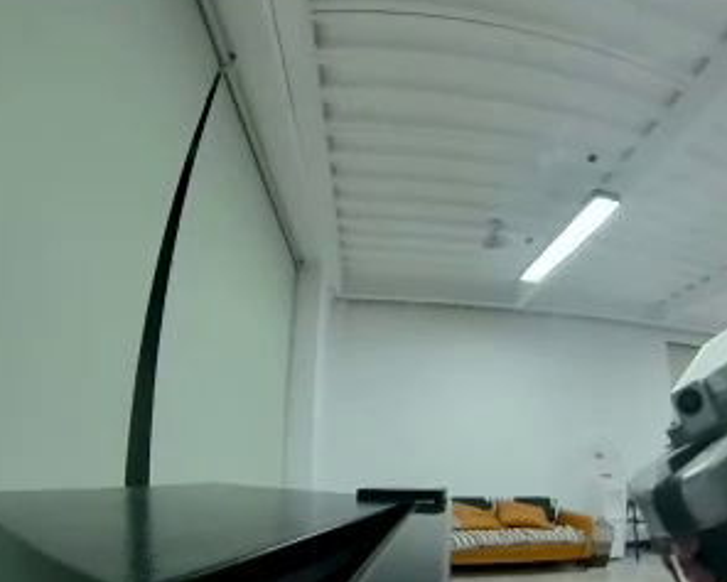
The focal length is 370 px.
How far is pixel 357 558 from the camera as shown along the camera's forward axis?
239mm

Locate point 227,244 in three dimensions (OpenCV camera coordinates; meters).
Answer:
(-0.592, -0.223, 1.649)

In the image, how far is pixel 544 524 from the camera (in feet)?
9.534

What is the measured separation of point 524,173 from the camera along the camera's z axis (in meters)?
2.547

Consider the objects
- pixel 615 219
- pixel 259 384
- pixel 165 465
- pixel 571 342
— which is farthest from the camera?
pixel 571 342

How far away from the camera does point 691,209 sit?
249.3 centimetres

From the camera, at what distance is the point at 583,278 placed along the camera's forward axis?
12.519 ft

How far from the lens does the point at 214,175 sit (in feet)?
4.952

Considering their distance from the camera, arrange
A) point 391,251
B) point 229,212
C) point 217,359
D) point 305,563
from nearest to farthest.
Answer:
point 305,563, point 217,359, point 229,212, point 391,251

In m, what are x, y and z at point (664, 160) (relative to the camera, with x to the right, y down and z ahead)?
(1.709, -0.885, 1.901)

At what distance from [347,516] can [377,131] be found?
2.397 m

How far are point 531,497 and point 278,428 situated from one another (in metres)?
2.879

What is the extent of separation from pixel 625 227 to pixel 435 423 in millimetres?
2602

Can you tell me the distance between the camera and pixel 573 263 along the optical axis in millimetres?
3586

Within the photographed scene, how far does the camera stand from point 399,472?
3.457m

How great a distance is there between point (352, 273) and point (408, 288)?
2.099ft

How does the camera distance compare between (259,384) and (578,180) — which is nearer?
(259,384)

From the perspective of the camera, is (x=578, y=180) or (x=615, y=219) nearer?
(x=578, y=180)

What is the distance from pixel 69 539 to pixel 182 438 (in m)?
1.106

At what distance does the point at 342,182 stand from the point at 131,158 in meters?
1.949

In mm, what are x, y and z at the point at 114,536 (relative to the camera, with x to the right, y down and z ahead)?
(-159, 139, 169)

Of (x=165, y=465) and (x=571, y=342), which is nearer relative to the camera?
(x=165, y=465)

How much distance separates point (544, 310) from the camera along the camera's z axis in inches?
165.11
